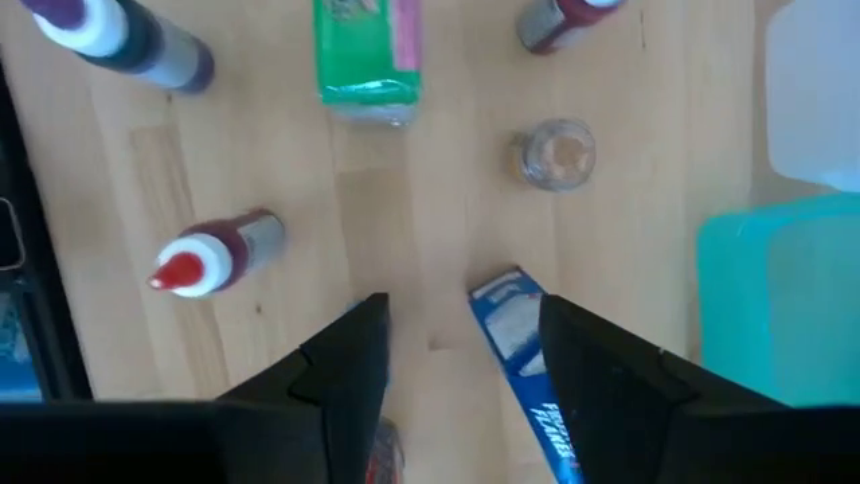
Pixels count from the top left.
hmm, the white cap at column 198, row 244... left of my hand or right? left
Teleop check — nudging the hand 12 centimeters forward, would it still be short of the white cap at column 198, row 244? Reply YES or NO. NO
